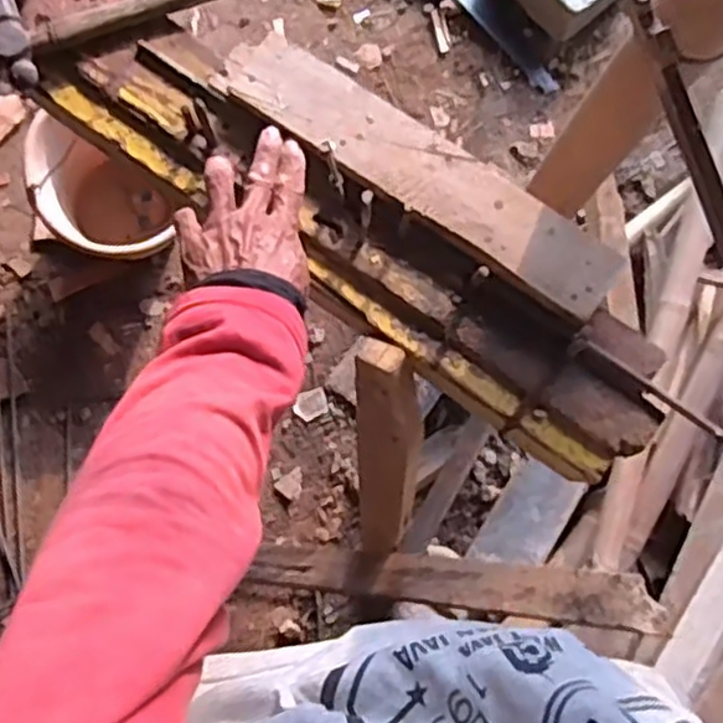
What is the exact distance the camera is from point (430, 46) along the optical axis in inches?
65.32

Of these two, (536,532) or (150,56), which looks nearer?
(150,56)

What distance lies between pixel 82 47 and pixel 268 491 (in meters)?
0.940

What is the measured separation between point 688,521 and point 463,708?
44.31 inches

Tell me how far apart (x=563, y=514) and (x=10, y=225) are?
3.693 ft

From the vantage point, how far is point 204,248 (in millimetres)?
556

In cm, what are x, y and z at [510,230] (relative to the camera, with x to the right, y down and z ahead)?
(10.8, -9.6, 60.9)

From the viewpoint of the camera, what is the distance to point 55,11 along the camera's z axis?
0.657m

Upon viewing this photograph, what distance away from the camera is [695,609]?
1276 millimetres

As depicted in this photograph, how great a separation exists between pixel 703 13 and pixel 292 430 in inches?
41.40

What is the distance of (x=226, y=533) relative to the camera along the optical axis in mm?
376

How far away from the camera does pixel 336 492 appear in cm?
143.9

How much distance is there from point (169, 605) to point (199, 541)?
45 mm

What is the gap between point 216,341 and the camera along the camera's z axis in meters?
0.463

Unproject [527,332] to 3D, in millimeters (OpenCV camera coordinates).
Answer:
(121, -20, 610)

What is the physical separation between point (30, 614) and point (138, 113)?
0.458 m

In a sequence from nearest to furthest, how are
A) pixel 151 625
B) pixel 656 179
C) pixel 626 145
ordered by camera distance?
pixel 151 625
pixel 626 145
pixel 656 179

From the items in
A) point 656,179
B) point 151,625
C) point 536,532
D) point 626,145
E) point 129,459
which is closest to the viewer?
point 151,625

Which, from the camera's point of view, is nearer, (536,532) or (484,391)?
(484,391)

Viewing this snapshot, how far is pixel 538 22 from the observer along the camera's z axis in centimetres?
165.2

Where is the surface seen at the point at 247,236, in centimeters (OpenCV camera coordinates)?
(-8.0, -8.5, 55.5)

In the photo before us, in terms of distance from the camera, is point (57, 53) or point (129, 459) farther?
point (57, 53)

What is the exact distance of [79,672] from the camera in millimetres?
264
